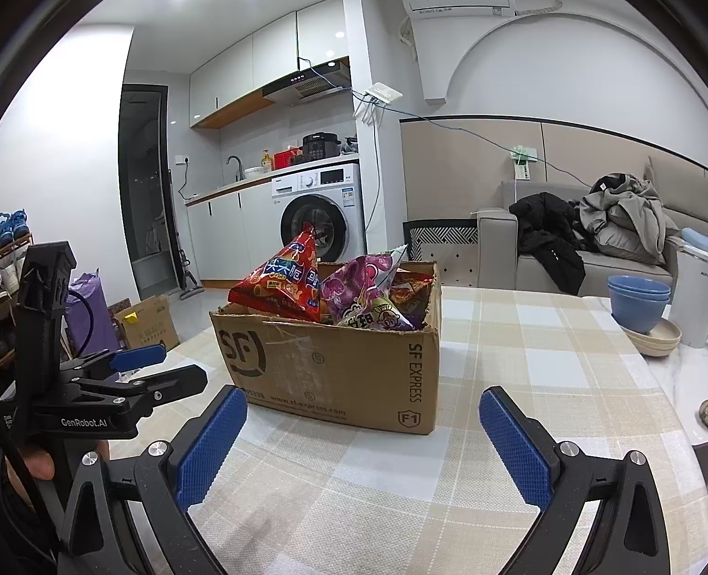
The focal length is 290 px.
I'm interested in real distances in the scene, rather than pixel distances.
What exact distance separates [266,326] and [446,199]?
214.3 centimetres

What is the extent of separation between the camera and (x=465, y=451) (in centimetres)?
19.4

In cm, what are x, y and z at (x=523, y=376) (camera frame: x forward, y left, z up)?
(27.2, -19.5, -9.9)

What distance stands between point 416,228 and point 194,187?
2.333 metres

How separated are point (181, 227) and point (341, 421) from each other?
3.051m

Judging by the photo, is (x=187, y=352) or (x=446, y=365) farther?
(x=187, y=352)

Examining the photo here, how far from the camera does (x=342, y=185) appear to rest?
179.9 cm

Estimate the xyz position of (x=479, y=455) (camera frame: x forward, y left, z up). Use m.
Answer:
(0.187, -0.103, -0.137)

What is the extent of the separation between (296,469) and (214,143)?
3.436 meters

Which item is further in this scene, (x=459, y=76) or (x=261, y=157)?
(x=261, y=157)

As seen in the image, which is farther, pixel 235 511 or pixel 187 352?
pixel 187 352

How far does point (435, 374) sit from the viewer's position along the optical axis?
196 millimetres

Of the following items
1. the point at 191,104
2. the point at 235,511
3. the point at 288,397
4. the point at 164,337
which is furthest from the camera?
the point at 191,104

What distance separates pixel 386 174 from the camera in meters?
1.804

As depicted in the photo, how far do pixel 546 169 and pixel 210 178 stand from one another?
10.601 ft

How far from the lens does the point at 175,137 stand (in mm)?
2241

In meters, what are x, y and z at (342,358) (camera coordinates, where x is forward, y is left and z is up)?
(0.215, 0.009, -0.055)

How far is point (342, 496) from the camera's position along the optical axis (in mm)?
171

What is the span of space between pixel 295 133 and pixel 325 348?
2.643 m

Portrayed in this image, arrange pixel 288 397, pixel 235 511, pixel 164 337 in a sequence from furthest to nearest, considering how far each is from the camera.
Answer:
pixel 164 337
pixel 288 397
pixel 235 511

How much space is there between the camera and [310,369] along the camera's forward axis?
0.752ft

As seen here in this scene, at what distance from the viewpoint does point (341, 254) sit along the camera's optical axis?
1962 mm

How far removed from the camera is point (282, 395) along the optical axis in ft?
0.836
